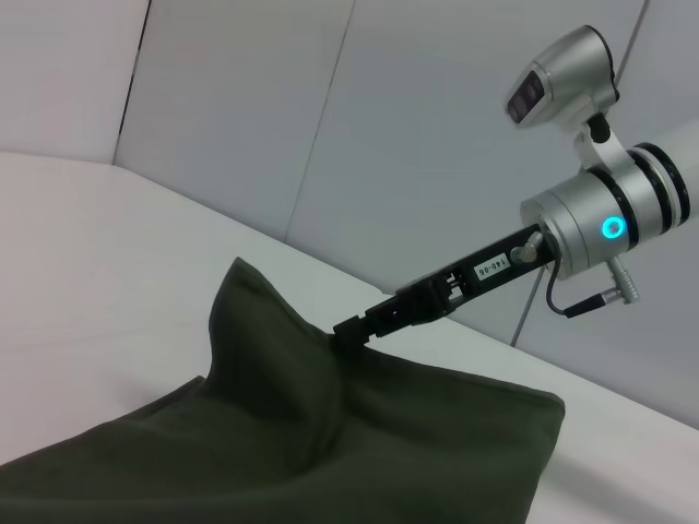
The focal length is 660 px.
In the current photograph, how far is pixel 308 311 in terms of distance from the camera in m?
0.73

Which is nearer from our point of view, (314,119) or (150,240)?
(150,240)

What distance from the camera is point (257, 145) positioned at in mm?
1042

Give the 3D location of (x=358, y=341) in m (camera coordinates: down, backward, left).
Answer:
(0.055, -0.485, -0.012)

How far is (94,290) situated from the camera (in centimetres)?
59.5

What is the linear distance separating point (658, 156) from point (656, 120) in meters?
0.37

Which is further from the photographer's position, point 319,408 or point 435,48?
point 435,48

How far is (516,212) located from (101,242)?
0.50 metres

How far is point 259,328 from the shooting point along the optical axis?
0.45 metres

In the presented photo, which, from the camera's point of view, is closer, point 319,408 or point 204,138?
point 319,408

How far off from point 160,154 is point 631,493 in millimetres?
887

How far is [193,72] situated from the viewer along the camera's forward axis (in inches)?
42.69

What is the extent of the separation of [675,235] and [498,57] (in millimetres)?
304

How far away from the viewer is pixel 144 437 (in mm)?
385

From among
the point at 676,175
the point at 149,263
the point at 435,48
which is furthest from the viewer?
the point at 435,48

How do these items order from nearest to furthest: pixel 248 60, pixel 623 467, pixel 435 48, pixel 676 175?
1. pixel 676 175
2. pixel 623 467
3. pixel 435 48
4. pixel 248 60

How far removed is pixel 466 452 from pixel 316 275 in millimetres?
482

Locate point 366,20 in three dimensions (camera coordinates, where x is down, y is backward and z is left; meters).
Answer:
(-0.345, -0.938, -0.034)

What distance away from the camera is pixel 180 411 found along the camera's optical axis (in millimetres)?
426

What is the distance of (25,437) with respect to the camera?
1.180 ft

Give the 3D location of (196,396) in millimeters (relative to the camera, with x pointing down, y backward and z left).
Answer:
(88, -448, 98)

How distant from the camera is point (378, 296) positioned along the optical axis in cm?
89.8

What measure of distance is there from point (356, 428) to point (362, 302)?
385 mm
